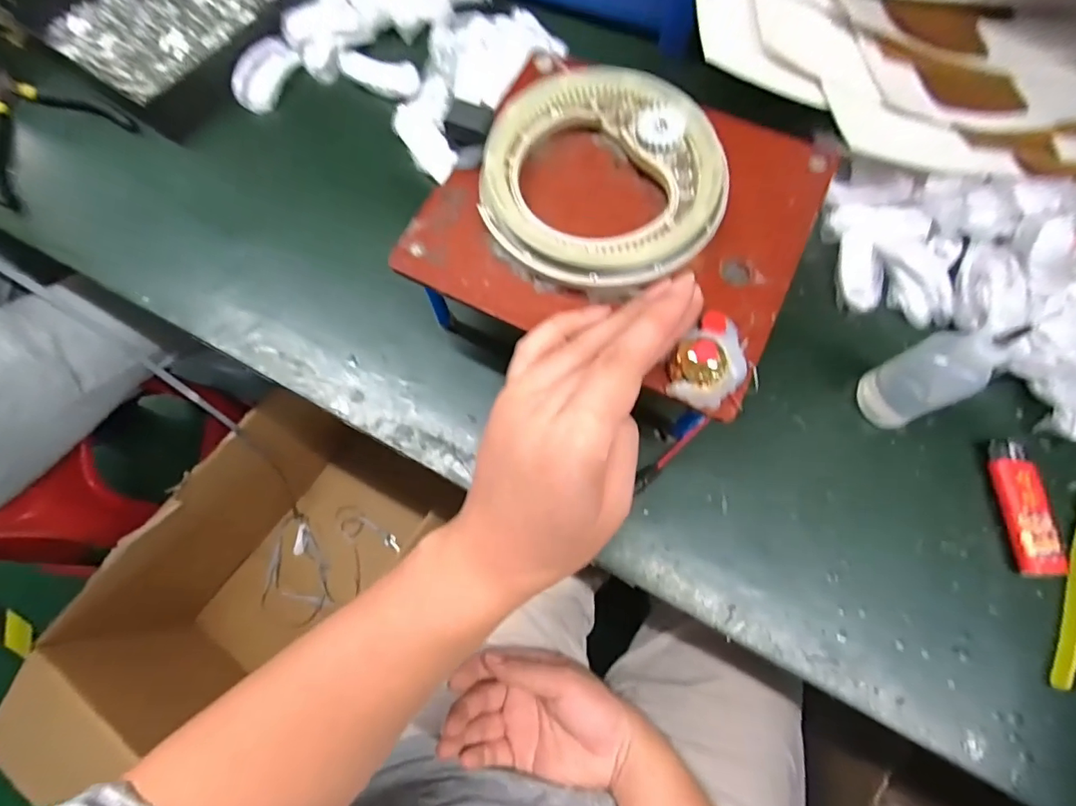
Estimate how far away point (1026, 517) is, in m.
0.30
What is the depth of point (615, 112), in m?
0.26
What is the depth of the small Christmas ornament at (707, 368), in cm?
23.7
